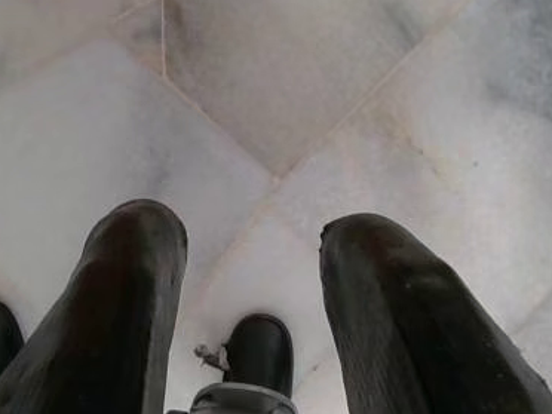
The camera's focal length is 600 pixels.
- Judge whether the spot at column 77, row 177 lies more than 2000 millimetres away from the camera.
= Nope.
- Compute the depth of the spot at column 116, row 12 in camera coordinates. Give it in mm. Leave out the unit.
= 642
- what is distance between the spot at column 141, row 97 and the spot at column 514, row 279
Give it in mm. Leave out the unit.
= 435
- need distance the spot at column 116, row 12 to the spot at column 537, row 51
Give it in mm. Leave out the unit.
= 445
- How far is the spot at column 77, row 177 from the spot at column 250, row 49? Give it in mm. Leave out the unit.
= 234
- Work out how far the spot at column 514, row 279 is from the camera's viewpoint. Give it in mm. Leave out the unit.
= 638
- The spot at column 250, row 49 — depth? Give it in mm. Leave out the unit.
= 640
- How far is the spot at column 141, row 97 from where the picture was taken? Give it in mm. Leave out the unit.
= 643
